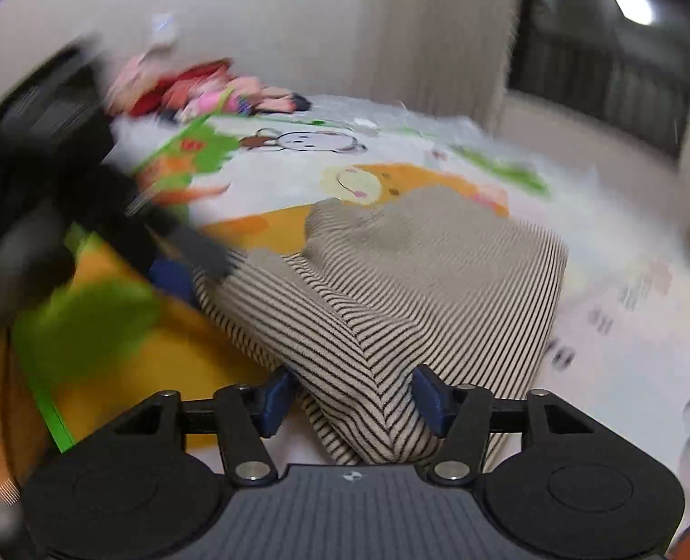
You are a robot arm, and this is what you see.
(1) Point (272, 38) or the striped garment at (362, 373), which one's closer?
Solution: the striped garment at (362, 373)
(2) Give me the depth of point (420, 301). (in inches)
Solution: 6.7 inches
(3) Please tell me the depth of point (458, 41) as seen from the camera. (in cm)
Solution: 175.8 centimetres
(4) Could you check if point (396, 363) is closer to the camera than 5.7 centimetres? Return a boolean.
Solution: false
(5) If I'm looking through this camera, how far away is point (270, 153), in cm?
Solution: 54.9 centimetres
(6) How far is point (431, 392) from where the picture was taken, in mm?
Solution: 101 millimetres
